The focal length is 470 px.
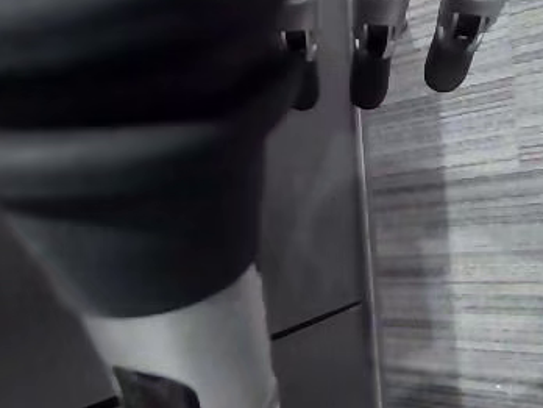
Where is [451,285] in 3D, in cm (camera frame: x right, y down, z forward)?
(23.4, 10.5, 59.2)

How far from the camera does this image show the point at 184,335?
60mm

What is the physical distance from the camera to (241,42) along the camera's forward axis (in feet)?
0.178

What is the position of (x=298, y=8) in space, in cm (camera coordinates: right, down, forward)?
(0.8, -5.2, 12.8)

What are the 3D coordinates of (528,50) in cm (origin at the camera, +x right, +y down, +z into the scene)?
(30.4, -18.1, 54.5)

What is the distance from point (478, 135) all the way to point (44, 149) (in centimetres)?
60.0

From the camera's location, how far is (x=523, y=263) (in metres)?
0.547

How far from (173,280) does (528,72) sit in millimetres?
604

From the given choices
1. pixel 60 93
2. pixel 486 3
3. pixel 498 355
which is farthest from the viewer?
pixel 498 355

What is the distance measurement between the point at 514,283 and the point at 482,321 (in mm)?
62

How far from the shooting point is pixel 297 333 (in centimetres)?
31.5

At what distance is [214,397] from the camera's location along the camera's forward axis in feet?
0.217

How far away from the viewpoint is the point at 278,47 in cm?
6.3

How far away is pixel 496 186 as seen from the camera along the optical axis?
56.2 centimetres

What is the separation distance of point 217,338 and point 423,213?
589 millimetres

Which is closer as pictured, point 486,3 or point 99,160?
point 99,160

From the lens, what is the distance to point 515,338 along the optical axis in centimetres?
55.1

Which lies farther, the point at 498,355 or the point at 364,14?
the point at 498,355

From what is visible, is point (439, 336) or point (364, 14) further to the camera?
point (439, 336)

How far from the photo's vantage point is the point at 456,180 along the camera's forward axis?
1.933 feet

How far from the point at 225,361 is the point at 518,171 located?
22.62 inches

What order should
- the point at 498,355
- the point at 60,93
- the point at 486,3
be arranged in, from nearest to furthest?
the point at 60,93
the point at 486,3
the point at 498,355

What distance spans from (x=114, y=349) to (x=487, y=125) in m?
0.594
